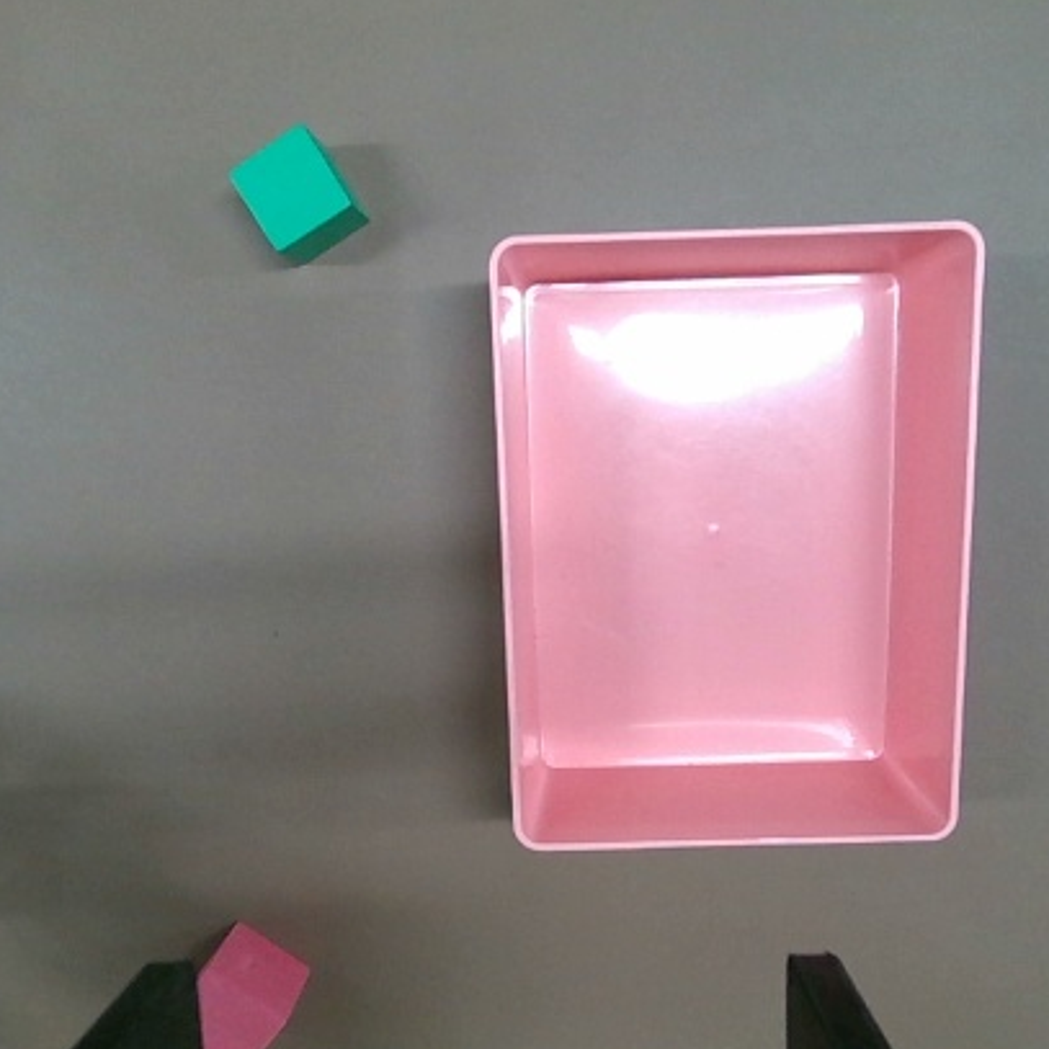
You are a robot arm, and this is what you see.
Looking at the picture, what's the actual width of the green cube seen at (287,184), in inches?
The green cube seen at (287,184): about 2.0 in.
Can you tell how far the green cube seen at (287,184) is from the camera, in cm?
It's 52.6 cm away.
